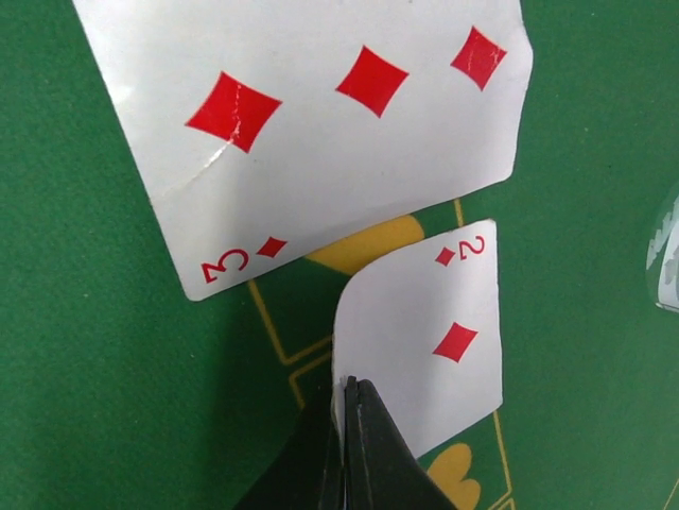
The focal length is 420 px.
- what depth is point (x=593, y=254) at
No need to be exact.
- The camera sees point (x=593, y=254) at a depth of 135 mm.
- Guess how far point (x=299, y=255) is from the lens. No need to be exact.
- Point (x=299, y=255) appears at a camera distance of 84 mm.
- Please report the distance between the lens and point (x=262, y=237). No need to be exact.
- Point (x=262, y=237) sits 76 mm from the camera.
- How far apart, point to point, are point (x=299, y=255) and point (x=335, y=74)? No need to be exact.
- Going straight from point (x=299, y=255) to point (x=335, y=74) covers 35 mm.
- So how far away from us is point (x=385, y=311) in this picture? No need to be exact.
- Point (x=385, y=311) sits 99 mm from the camera.
